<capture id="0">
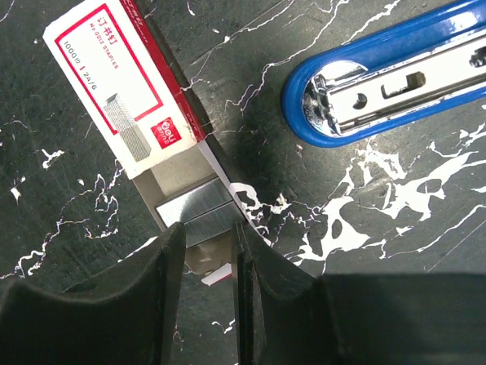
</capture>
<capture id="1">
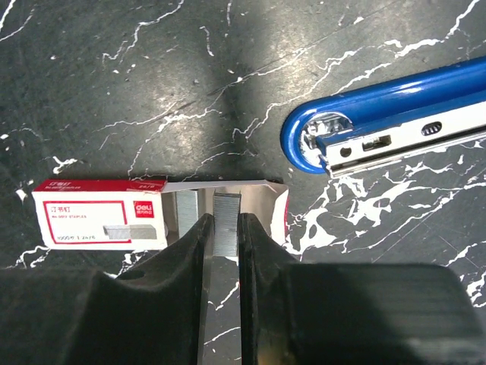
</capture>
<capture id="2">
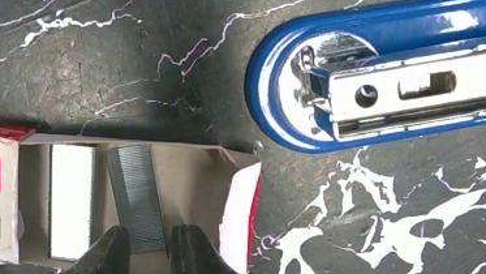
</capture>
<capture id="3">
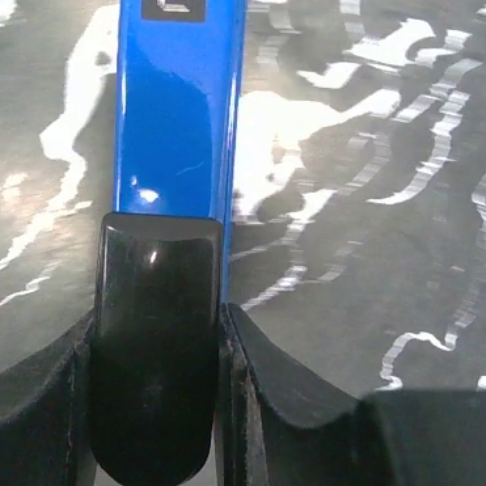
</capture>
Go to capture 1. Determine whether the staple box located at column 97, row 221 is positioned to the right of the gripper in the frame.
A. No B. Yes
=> A
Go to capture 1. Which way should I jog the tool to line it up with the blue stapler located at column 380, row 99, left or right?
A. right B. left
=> A
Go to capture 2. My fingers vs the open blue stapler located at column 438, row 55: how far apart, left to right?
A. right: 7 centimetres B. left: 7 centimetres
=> A
